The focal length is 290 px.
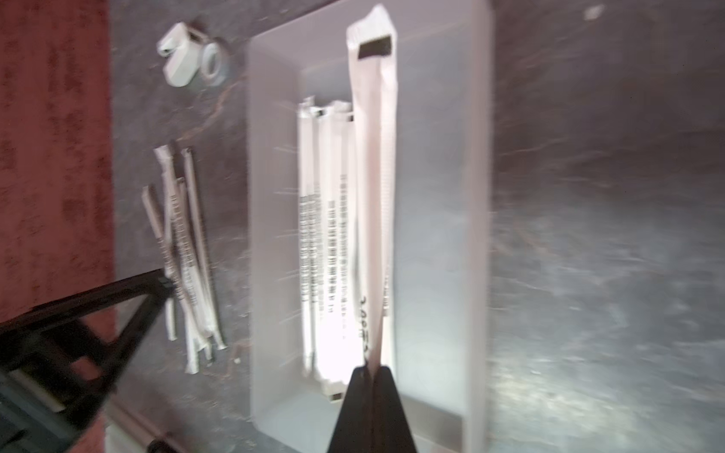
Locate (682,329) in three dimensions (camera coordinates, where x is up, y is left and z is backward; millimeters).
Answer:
(-50, -166, -146)

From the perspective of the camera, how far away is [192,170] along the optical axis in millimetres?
378

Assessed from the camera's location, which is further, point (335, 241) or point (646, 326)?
point (335, 241)

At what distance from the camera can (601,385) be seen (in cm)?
16.5

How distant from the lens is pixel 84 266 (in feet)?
1.756

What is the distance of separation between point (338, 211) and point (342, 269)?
4.6 cm

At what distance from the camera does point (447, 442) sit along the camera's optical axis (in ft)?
0.700

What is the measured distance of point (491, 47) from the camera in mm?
187

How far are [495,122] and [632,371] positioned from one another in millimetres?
156

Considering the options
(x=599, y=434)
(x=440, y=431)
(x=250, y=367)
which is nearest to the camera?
(x=599, y=434)

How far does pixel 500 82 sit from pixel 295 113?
0.569 feet

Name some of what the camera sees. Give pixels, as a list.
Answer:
- translucent plastic storage box (479,235)

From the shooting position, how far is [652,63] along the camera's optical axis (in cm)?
14.7

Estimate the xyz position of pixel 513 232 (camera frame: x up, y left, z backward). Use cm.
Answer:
(-0.4, -9.8, -18.5)

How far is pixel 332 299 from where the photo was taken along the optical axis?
0.252 metres

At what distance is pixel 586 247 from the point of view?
165 mm

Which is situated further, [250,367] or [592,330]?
[250,367]

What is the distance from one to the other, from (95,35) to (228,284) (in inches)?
20.95
